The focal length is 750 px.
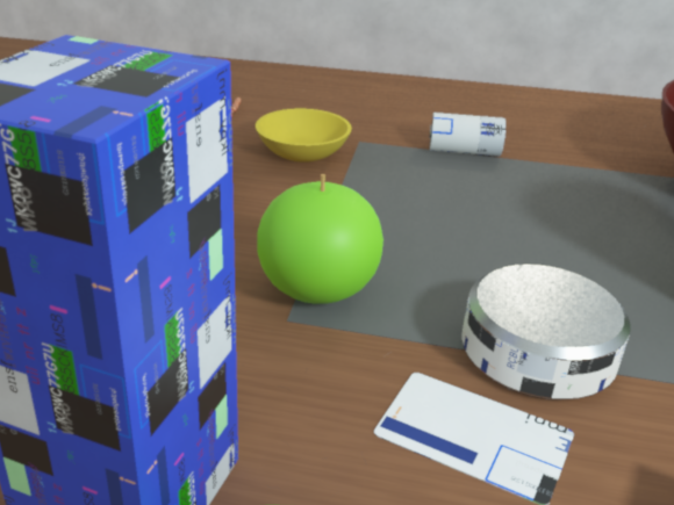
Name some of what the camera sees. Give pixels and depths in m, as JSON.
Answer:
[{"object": "battery", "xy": [467, 134], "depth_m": 0.644}, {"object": "can", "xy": [545, 332], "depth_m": 0.391}, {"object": "bowl", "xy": [302, 132], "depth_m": 0.670}, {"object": "card", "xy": [478, 437], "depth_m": 0.372}]

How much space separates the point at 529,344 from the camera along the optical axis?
384 mm

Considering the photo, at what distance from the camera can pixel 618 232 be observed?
0.558 meters

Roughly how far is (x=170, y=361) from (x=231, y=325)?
0.050 metres

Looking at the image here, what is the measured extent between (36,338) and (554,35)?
0.855m

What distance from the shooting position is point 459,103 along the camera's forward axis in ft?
2.539

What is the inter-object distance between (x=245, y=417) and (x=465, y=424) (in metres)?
0.110

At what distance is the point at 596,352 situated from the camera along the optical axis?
383 millimetres

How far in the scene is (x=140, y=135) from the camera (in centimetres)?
20.8

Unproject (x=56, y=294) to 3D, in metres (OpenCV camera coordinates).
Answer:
(-0.085, 0.013, 0.223)

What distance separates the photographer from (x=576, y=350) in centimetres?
38.1

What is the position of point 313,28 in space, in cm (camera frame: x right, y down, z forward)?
(-3.2, -29.8, 99.4)

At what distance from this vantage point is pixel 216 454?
322 millimetres

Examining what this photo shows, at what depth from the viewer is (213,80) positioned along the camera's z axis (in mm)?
242

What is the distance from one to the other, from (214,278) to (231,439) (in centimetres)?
9.5
